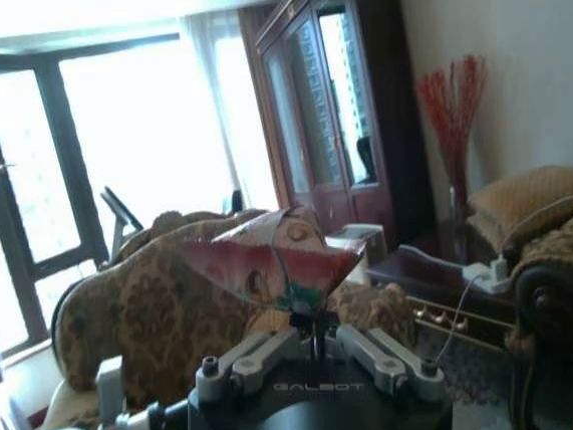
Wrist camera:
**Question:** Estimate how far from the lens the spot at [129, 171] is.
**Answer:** ~330.2 centimeters

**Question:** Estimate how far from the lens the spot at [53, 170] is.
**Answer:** ~313.9 centimeters

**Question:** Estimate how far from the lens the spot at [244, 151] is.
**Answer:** ~353.6 centimeters

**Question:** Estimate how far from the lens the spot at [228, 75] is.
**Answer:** ~346.5 centimeters

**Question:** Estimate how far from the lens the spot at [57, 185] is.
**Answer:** ~315.7 centimeters

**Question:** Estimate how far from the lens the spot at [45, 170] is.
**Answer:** ~312.1 centimeters

